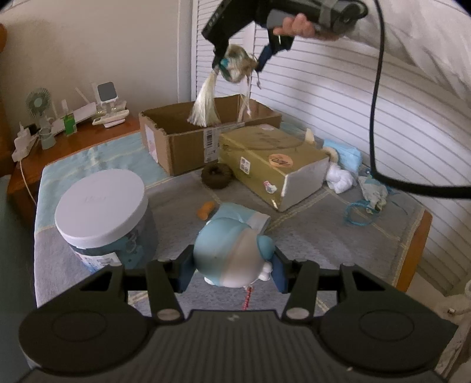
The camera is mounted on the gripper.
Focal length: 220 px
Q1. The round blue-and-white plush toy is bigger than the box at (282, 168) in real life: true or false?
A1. false

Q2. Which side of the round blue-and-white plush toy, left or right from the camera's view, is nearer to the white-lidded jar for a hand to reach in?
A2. left

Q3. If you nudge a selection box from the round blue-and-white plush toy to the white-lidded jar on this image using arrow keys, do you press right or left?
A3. left

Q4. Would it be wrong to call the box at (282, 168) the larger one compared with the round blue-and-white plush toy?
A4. no

